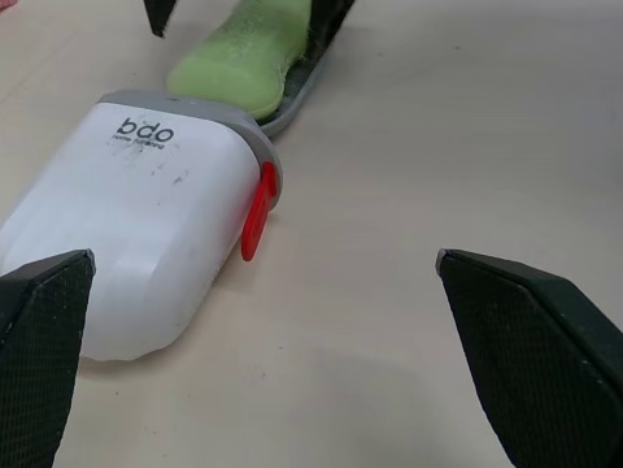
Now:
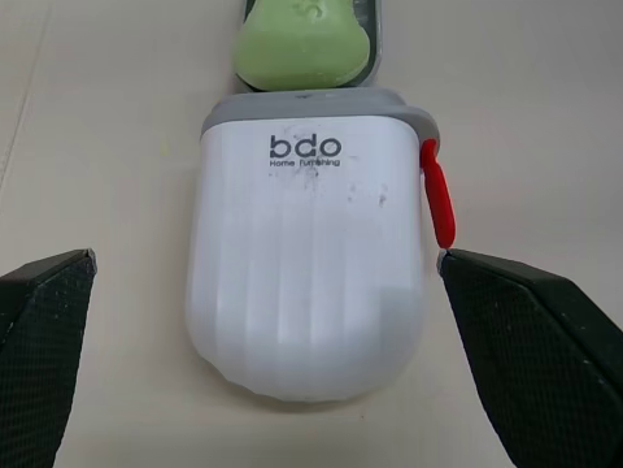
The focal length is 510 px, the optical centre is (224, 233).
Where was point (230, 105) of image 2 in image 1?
[118, 93]
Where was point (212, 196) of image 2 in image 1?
[58, 150]
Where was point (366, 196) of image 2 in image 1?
[167, 176]
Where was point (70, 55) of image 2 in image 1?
[67, 61]
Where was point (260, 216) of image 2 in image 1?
[80, 170]
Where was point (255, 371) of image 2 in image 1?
hidden
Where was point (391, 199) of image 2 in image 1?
[187, 184]
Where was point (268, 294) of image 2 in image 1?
[48, 227]
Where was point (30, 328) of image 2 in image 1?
on the gripper
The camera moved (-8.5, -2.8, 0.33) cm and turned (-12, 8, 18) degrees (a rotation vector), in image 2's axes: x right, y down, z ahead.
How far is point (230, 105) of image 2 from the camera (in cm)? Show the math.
Same point in image 1: (118, 93)
Lens distortion: small
With the camera's turn undone = (118, 93) rotated by (12, -8, -18) degrees = (-32, 19)
Shift in x = -32 - 230 = -262 px
Pixels from centre = -32 - 224 = -256 px
Depth = (focal length · move right - pixels from centre · move ahead) / shift = (510 · (-8.5) - (-256) · 0.33) / (-262) = (-4335 - (-84.48)) / (-262) = -4250.52 / (-262) = 16.2 cm
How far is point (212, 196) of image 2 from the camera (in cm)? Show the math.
Same point in image 1: (58, 150)
Lens distortion: small
With the camera's turn undone = (58, 150) rotated by (12, -8, -18) degrees = (-72, 103)
Shift in x = -72 - 212 = -284 px
Pixels from centre = -72 - 224 = -296 px
Depth = (focal length · move right - pixels from centre · move ahead) / shift = (510 · (-8.5) - (-296) · 0.33) / (-284) = (-4335 - (-97.68)) / (-284) = -4237.32 / (-284) = 14.9 cm
